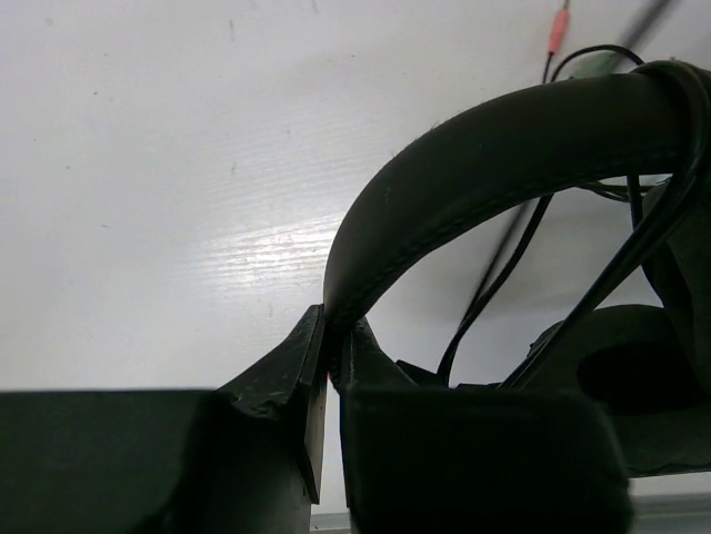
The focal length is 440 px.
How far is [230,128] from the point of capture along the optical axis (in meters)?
0.33

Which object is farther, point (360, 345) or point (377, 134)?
point (377, 134)

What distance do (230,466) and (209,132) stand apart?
0.33m

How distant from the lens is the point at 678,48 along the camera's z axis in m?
0.28

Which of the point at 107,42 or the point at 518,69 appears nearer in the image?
the point at 518,69

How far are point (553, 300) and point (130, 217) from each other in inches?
12.76

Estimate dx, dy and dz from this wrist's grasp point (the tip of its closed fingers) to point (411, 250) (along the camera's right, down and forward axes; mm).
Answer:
(18, -21, -52)

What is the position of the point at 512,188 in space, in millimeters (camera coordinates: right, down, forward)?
(31, -17, 87)

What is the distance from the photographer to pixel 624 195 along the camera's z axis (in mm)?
289

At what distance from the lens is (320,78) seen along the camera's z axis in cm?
31.5

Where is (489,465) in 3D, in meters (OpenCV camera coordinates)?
(0.010, 0.014, 0.031)

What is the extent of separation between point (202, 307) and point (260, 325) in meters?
0.05

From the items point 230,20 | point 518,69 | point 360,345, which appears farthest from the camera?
point 230,20

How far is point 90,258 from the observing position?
35.0 centimetres

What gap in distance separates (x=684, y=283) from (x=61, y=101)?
422 millimetres

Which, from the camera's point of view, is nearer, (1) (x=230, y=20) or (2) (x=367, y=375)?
(2) (x=367, y=375)

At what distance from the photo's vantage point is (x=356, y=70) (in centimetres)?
31.1

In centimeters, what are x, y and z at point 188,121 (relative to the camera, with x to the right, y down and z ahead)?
(-12.8, -11.4, 33.2)

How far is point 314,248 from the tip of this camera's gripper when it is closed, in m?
0.18

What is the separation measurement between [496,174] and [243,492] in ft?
0.24

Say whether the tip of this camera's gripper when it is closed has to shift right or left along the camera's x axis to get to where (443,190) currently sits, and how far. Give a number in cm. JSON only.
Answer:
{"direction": "right", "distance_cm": 2.5}

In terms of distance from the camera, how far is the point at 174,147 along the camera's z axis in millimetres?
334

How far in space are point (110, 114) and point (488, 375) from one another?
1.149 ft

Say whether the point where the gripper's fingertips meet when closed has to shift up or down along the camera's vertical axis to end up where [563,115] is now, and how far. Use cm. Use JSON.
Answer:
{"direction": "up", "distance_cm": 4.9}

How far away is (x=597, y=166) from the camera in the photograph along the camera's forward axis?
0.09 metres

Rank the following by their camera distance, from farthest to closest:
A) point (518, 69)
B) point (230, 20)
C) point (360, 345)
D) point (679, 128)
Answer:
point (230, 20), point (518, 69), point (360, 345), point (679, 128)

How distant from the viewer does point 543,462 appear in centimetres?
3.1
